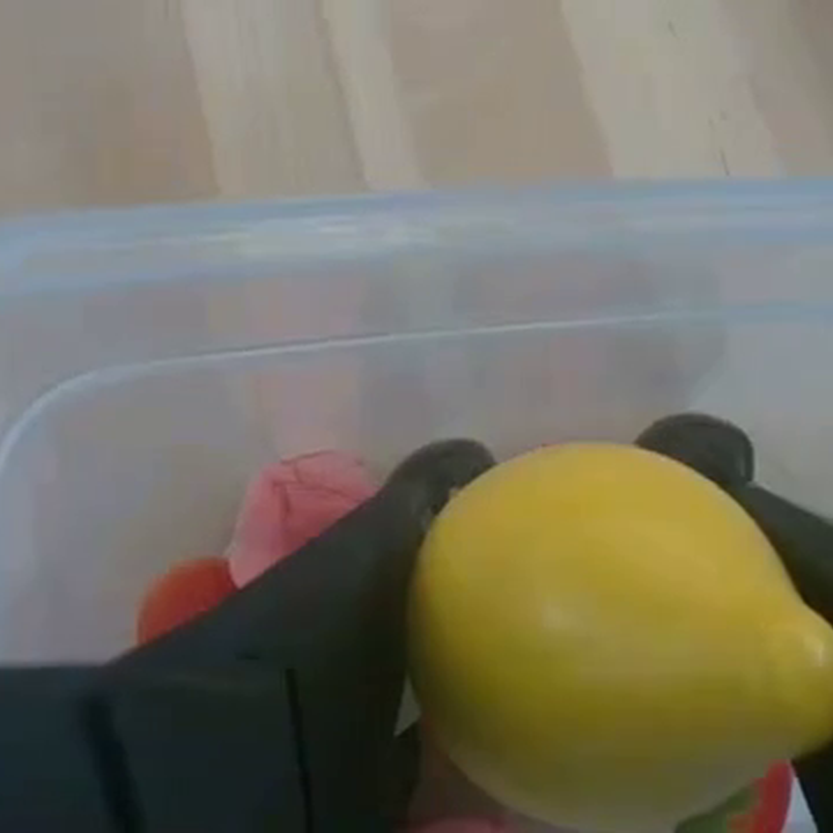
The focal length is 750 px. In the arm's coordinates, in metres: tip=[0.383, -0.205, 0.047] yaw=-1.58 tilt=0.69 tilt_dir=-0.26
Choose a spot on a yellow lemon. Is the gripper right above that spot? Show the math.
Yellow lemon: at (609, 625)
Spot straight below the gripper: (577, 542)
Gap right in the image ≈ -0.007 m, ignoring height (the point only appears right of the landing spot because of the viewpoint)
Gap up in the image ≈ -0.013 m
Image right, in the arm's axes = (cos(yaw), sin(yaw)) = (cos(-1.58), sin(-1.58)) = (-0.009, -1.000)
Image up, in the arm's axes = (-sin(yaw), cos(yaw)) = (1.000, -0.009)
Move = gap right × image right + gap up × image up = -0.007 × (-0.009, -1.000) + (-0.013) × (1.000, -0.009) = (-0.013, 0.007) m
Goal = tip + move = (0.383, -0.205) + (-0.013, 0.007) = (0.370, -0.198) m
Distance to move = √((-0.013)² + 0.007²) = 0.015 m
Lined up (within 0.02 m)? 0.015 < 0.02, so yes
